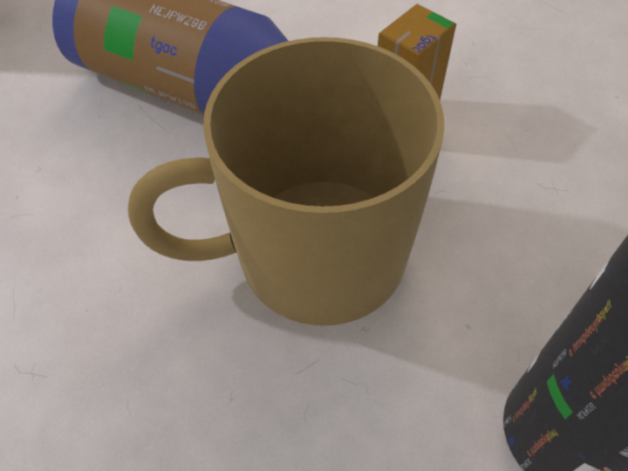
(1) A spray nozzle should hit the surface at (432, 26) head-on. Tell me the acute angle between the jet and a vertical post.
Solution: Approximately 0°.
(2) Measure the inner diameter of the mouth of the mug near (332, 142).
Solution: Approximately 8.3 cm.
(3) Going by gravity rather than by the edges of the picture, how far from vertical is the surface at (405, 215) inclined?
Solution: Approximately 1°.
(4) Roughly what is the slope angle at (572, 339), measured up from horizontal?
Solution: Approximately 90°.
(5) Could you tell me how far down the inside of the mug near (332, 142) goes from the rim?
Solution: Approximately 8.8 cm.
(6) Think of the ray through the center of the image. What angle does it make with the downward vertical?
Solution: Approximately 34°.
